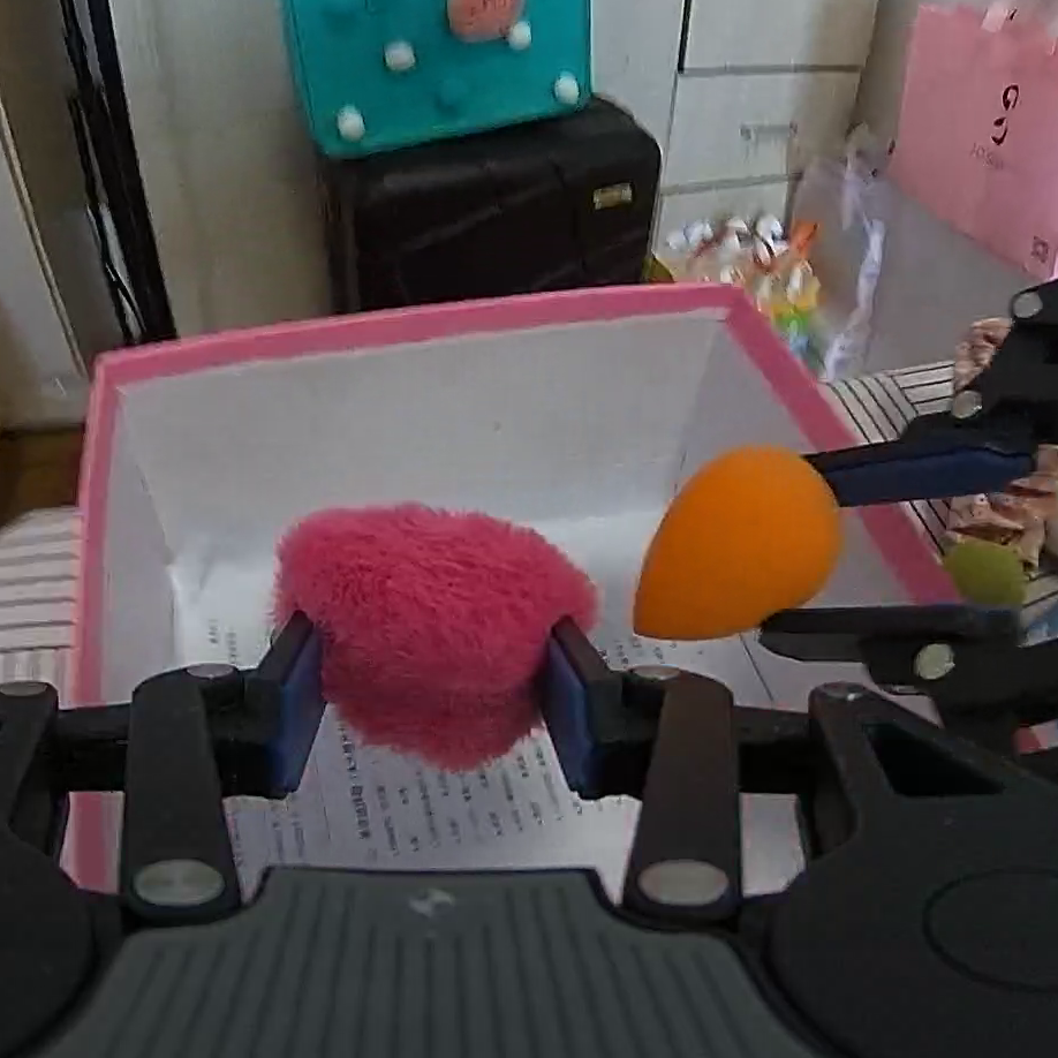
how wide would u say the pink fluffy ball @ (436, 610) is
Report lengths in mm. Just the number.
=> 51
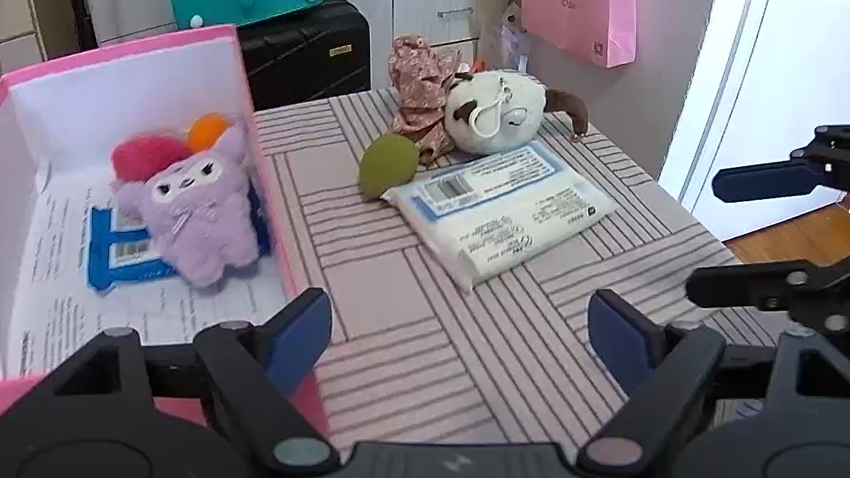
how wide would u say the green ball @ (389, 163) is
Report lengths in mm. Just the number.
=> 50
